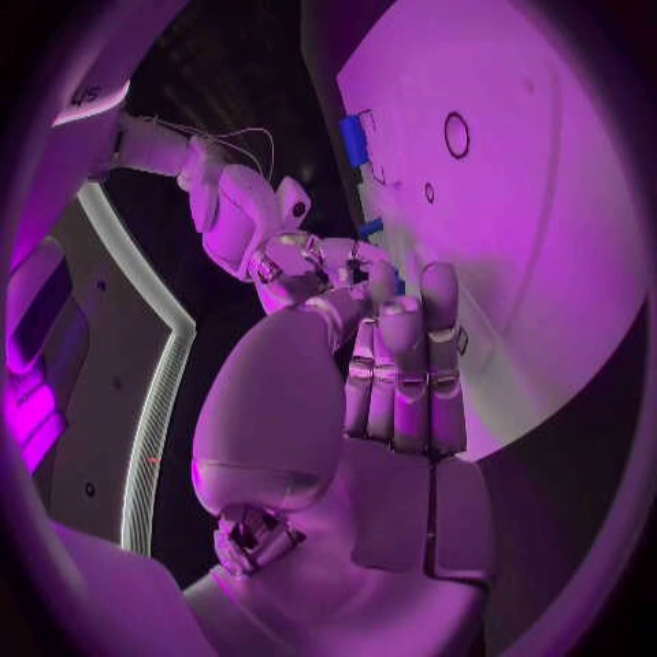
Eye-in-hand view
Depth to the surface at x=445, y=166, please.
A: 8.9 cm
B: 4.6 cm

A

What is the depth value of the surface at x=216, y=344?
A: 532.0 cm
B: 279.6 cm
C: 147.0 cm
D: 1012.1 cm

C

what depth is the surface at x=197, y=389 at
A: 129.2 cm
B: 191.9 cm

A

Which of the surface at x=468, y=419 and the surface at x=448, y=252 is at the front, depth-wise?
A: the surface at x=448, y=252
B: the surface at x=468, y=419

A

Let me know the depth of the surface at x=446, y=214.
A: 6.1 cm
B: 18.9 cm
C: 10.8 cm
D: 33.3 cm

C

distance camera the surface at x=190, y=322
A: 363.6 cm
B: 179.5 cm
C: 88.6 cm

B

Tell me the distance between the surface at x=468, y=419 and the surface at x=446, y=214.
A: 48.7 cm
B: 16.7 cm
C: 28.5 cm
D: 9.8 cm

B

